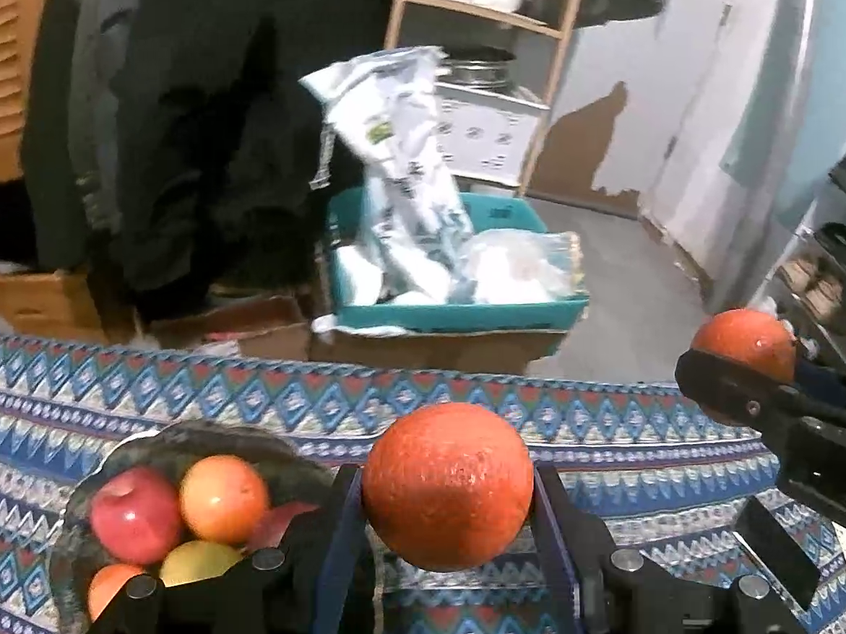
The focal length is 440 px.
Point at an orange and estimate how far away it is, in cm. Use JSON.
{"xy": [449, 477], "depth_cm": 9.8}
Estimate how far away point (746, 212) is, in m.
1.228
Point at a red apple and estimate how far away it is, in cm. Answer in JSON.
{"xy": [136, 520], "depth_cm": 22.5}
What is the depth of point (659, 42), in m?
1.217
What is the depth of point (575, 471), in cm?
40.2
